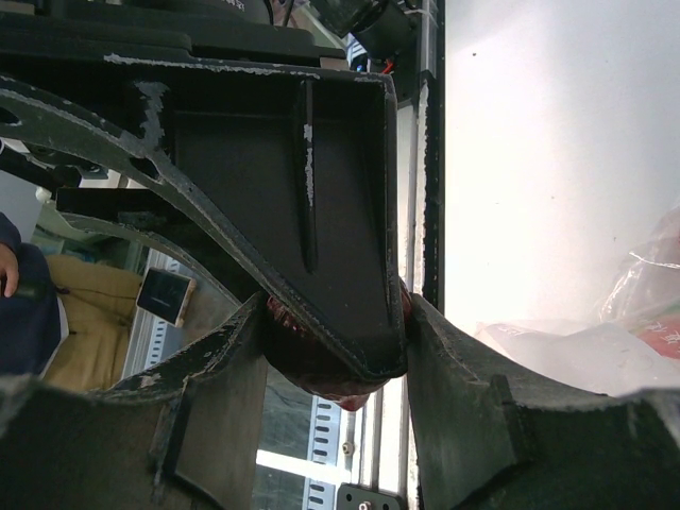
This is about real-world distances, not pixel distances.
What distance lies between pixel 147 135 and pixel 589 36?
1.419 ft

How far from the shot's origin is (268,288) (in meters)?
0.11

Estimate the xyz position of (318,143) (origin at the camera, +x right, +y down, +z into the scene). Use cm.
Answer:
(-0.7, -3.0, 11.4)

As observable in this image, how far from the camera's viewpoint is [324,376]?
11.6cm

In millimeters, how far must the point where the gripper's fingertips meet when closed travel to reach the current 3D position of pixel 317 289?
44

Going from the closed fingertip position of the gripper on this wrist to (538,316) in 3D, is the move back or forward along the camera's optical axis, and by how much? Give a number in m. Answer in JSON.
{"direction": "forward", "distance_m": 0.188}

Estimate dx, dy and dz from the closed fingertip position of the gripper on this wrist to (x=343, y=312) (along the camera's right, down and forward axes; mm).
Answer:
(2, -2, -42)

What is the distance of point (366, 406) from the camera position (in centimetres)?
40.8

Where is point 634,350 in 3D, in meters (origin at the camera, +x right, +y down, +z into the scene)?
(0.138, 0.045, 0.195)

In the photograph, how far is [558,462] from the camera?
31 millimetres

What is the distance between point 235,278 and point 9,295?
78.9 cm

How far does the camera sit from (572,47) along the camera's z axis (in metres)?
0.39

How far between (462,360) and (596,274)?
0.29 m

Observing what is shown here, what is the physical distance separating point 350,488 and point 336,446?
0.04 m

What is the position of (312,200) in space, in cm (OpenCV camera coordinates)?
(-0.8, -1.4, 10.8)

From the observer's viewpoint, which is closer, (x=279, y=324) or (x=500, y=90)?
(x=279, y=324)

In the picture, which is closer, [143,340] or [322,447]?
[322,447]

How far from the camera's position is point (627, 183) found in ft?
1.07

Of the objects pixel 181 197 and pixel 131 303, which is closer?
pixel 181 197

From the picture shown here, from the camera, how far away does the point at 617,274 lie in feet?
1.01

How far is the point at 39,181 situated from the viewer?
0.82 metres

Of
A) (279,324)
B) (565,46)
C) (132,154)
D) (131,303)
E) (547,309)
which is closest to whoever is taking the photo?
(132,154)

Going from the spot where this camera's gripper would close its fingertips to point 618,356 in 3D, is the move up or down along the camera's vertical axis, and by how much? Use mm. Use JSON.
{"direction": "down", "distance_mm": 32}

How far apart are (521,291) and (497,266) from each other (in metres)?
0.03

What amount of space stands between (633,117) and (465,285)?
0.636 ft

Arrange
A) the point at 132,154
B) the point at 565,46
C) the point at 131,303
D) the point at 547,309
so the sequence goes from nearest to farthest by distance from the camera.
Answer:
the point at 132,154 → the point at 547,309 → the point at 565,46 → the point at 131,303

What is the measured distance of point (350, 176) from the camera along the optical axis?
11.6 centimetres
